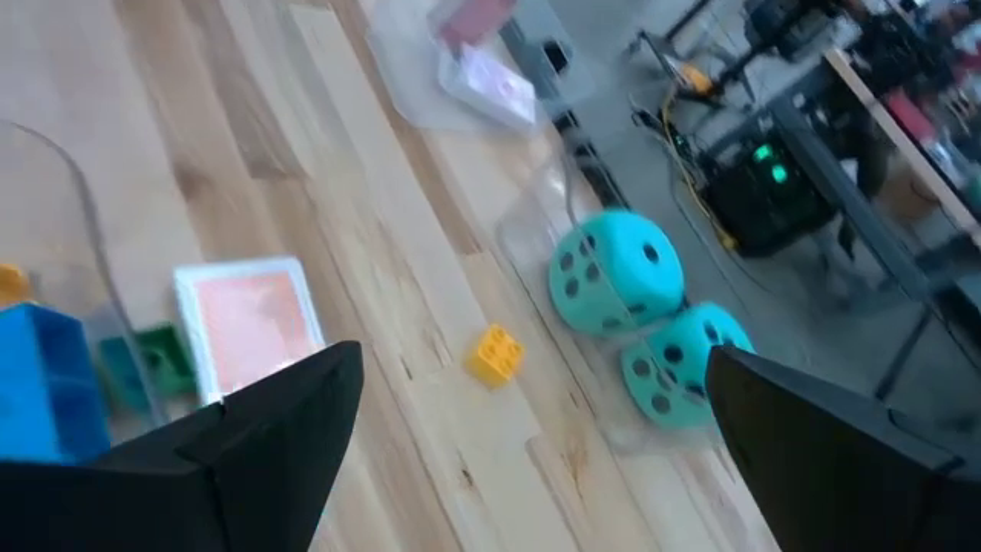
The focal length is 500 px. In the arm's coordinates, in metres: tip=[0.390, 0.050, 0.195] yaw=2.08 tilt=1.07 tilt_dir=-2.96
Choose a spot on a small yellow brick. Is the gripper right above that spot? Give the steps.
Small yellow brick: at (495, 353)
Where the gripper would land: (302, 518)
Error right in the picture ≈ 0.103 m
Error up in the picture ≈ 0.112 m
Picture right, in the arm's axes = (cos(yaw), sin(yaw)) = (cos(2.08), sin(2.08)) = (-0.487, 0.873)
Picture up, in the arm's axes = (-sin(yaw), cos(yaw)) = (-0.873, -0.487)
Move = error right × picture right + error up × picture up = 0.103 × (-0.487, 0.873) + 0.112 × (-0.873, -0.487) = (-0.148, 0.035) m
Target = tip + move = (0.390, 0.050) + (-0.148, 0.035) = (0.242, 0.085) m
Length of the move = √((-0.148)² + 0.035²) = 0.152 m
Lined up (within 0.02 m)? 0.152 ≥ 0.02, so no
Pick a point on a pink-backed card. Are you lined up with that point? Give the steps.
Pink-backed card: at (247, 322)
Where the gripper would land: (302, 518)
Error right in the picture ≈ -0.055 m
Error up in the picture ≈ 0.089 m
Picture right, in the arm's axes = (cos(yaw), sin(yaw)) = (cos(2.08), sin(2.08)) = (-0.487, 0.873)
Picture up, in the arm's axes = (-sin(yaw), cos(yaw)) = (-0.873, -0.487)
Move = error right × picture right + error up × picture up = -0.055 × (-0.487, 0.873) + 0.089 × (-0.873, -0.487) = (-0.051, -0.091) m
Target = tip + move = (0.390, 0.050) + (-0.051, -0.091) = (0.339, -0.041) m
Length of the move = √((-0.051)² + (-0.091)²) = 0.104 m
Lined up (within 0.02 m)? 0.104 ≥ 0.02, so no
